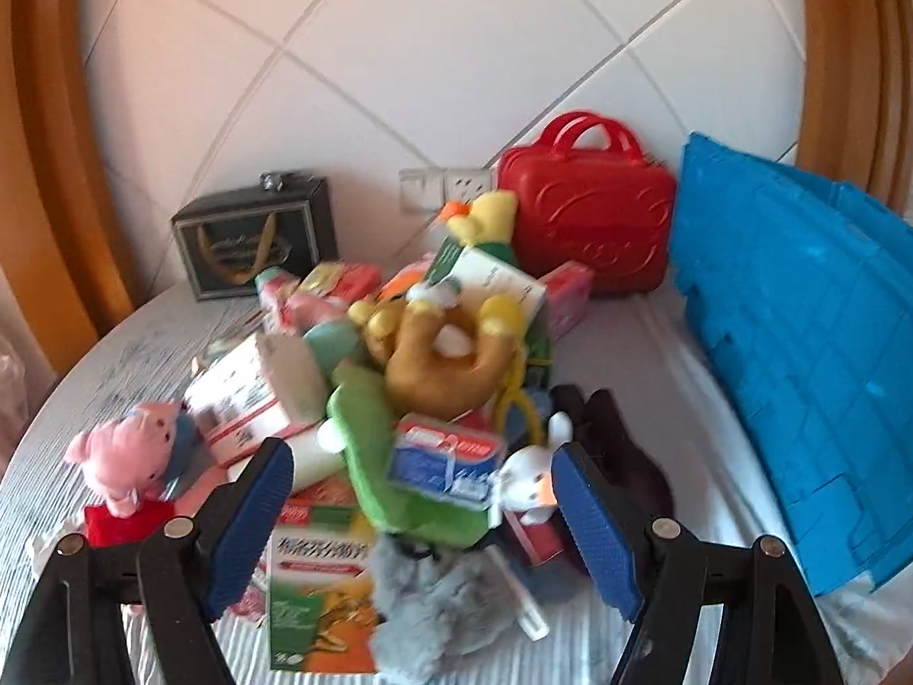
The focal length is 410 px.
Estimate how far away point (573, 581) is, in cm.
29.2
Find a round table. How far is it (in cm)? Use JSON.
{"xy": [87, 364], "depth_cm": 57.1}
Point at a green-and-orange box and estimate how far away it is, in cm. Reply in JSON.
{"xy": [320, 606], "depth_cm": 24.9}
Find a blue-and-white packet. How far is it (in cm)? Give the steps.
Pixel: (442, 464)
Edge pixels: (394, 446), (494, 475)
Size in the image = √((494 - 394)² + (475 - 446)²) = 104 px
True size ≈ 7.8 cm
Distance from the camera = focal length · true size / size in the image = 410 · 7.8 / 104 = 30.8 cm
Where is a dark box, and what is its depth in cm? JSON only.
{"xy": [256, 234], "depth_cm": 62.0}
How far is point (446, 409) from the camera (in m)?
0.324
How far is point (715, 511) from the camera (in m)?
0.310
